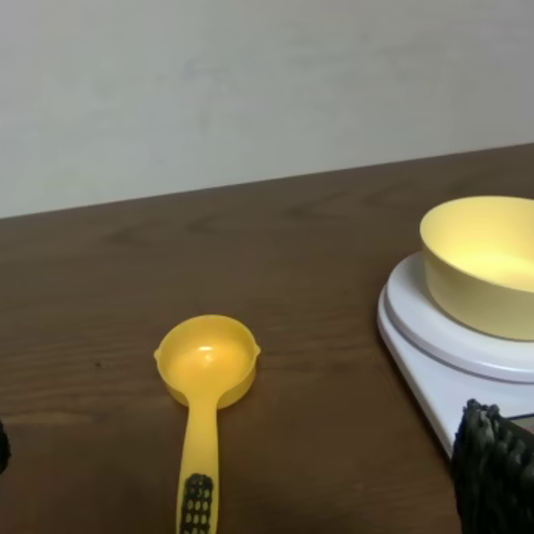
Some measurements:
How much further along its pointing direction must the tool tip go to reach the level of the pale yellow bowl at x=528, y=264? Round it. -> Roughly 23cm.
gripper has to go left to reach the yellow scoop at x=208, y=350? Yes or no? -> Yes.
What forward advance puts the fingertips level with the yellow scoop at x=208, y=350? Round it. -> Roughly 20cm.
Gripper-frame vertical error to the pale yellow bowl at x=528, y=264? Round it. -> 7cm down.
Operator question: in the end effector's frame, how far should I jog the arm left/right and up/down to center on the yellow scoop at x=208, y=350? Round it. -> 2cm left, then 13cm down.
